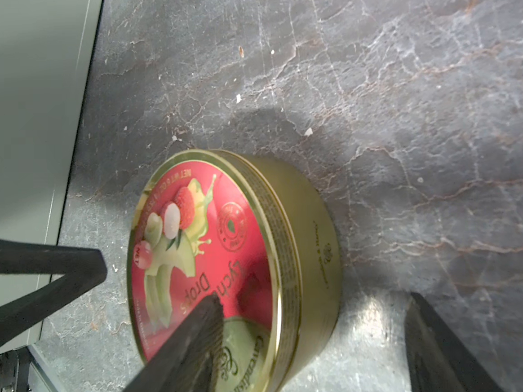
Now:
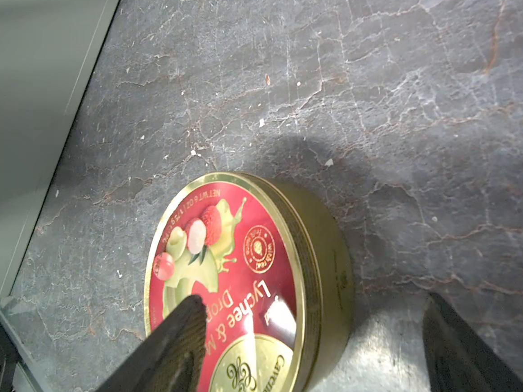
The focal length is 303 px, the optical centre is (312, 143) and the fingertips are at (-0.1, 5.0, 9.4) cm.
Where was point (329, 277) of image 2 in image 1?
[309, 251]
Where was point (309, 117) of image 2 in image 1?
[285, 86]
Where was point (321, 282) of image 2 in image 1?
[299, 257]
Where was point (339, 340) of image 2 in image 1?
[327, 316]
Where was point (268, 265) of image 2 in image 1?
[241, 242]
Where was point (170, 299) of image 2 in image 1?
[151, 287]
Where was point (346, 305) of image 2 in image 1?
[332, 279]
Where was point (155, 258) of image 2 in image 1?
[134, 247]
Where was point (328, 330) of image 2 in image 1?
[311, 306]
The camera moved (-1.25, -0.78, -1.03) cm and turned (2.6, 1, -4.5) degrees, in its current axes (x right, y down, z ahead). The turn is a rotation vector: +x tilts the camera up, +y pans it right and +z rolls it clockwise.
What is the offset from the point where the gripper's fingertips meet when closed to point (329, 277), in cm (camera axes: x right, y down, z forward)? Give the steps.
Match in image 1: (309, 251)
Lens distortion: small
With the camera's turn undone = (309, 251) rotated by (-2.6, -1, 4.5) degrees = (294, 266)
Shift in x = 294 - 329 = -35 px
Pixels from centre = 294 - 312 = -18 px
Depth = (focal length * move right - pixels from centre * move ahead) / shift = (303 * (-1.25) - (-18) * (-1.03)) / (-35) = (-378.75 - 18.54) / (-35) = -397.29 / (-35) = 11.4 cm
Right of the camera ~ 0.6 cm
Down from the camera ~ 4.8 cm
Offset = (right, down, depth) - fingertips = (0.6, 4.8, 11.4) - (-0.1, 5.0, 9.4) = (0.7, -0.2, 2.0) cm
Would closing now pinch that exact spot? no
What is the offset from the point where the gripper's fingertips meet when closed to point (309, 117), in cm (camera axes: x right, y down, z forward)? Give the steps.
Match in image 1: (285, 86)
Lens distortion: small
With the camera's turn undone = (285, 86) rotated by (-2.6, -1, 4.5) degrees = (284, 98)
Shift in x = 284 - 309 = -25 px
Pixels from centre = 284 - 312 = -28 px
Depth = (focal length * move right - pixels from centre * move ahead) / shift = (303 * (-1.25) - (-28) * (-1.03)) / (-25) = (-378.75 - 28.84) / (-25) = -407.59 / (-25) = 16.3 cm
Right of the camera = (x - centre x) * depth / focal length = (309 - 312) * 16.3 / 303 = -0.2 cm
Down from the camera = (y - centre y) * depth / focal length = (117 - 143) * 16.3 / 303 = -1.4 cm
Offset = (right, down, depth) - fingertips = (-0.2, -1.4, 16.3) - (-0.1, 5.0, 9.4) = (-0.1, -6.4, 6.9) cm
Would closing now pinch that exact spot? no
